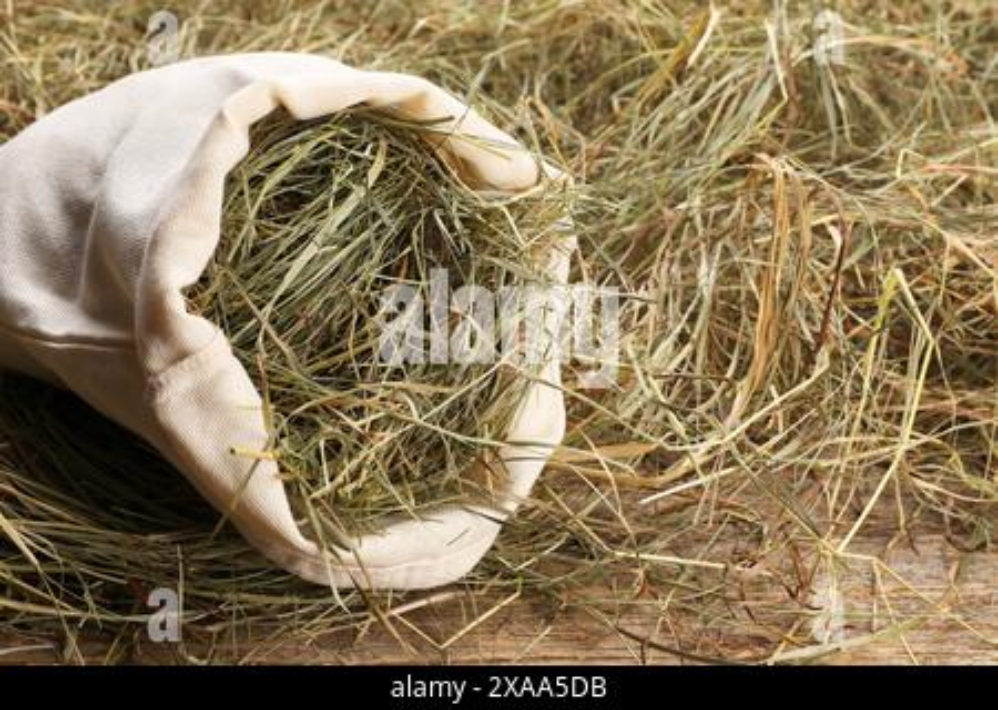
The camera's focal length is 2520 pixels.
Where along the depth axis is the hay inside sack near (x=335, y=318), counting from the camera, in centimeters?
120.5 cm.

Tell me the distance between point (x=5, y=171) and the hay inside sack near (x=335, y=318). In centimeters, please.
Close to 17.4 cm.

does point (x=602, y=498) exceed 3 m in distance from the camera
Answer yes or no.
No

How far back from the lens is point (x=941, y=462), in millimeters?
1304 mm or so.

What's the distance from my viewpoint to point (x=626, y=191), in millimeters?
It's 1364 mm away.

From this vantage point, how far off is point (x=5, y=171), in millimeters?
Maybe 1212 mm.

